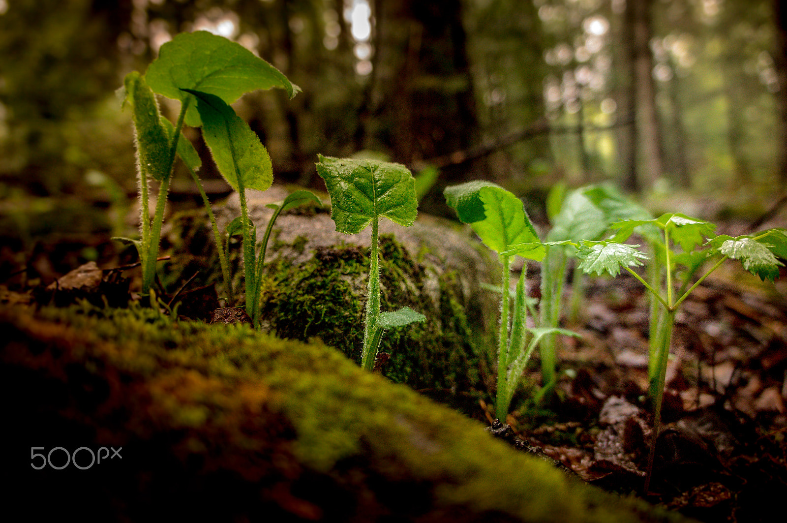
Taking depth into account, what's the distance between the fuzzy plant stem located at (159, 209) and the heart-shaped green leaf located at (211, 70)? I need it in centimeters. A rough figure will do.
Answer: 7cm
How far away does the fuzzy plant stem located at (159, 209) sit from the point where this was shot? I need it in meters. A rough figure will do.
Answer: That's 0.21m.
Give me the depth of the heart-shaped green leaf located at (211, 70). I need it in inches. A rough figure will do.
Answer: It's about 8in away.
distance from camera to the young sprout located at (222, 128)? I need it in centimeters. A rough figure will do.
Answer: It's roughly 20cm from the lens.
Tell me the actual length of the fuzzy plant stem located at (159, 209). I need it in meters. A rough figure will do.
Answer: I'd guess 0.10m.
